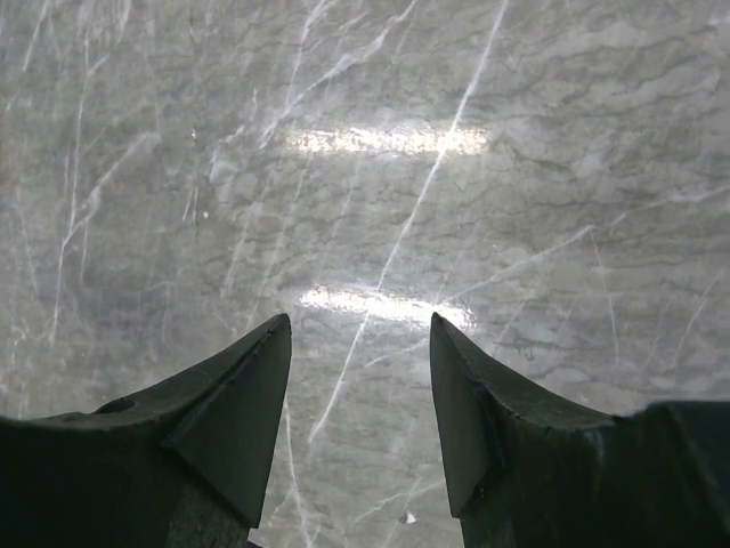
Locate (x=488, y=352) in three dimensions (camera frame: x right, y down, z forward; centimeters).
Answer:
(6.3, 4.4, 24.5)

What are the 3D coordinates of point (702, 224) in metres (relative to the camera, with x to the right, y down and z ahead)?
(0.144, -0.021, 0.195)

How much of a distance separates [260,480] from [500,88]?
20.2cm

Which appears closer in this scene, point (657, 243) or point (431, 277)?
point (657, 243)

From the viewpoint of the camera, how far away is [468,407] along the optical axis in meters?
0.084

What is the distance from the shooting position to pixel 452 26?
0.742 ft

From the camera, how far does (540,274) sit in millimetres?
227

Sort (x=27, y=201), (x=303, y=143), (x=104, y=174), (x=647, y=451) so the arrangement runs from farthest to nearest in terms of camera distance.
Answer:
1. (x=27, y=201)
2. (x=104, y=174)
3. (x=303, y=143)
4. (x=647, y=451)

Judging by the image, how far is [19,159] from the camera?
400mm

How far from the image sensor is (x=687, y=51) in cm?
18.8

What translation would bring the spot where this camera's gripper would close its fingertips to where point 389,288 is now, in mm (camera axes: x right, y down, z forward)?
(15, -9, 116)

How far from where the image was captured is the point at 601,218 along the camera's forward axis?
212 mm

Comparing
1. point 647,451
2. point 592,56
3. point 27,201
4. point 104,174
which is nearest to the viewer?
point 647,451

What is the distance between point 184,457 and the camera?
68 millimetres

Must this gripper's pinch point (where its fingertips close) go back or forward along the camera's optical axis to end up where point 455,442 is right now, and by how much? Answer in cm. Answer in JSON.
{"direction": "back", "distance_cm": 4.9}

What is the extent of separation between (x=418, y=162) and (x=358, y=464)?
0.642 feet

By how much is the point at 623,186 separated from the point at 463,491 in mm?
172

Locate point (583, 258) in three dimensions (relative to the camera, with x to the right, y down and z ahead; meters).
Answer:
(0.102, -0.006, 0.218)

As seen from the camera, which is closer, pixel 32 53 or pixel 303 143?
pixel 303 143

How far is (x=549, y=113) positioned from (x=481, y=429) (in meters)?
0.186

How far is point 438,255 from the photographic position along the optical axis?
24.9 centimetres

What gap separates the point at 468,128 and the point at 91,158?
0.305 metres

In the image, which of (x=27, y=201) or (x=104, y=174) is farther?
(x=27, y=201)

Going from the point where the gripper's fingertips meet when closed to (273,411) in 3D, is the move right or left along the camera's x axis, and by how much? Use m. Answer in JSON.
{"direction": "left", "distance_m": 0.023}

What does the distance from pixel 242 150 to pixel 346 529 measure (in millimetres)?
267

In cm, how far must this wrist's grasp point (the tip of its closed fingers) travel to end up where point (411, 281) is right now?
11.3

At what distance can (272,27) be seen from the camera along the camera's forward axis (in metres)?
0.270
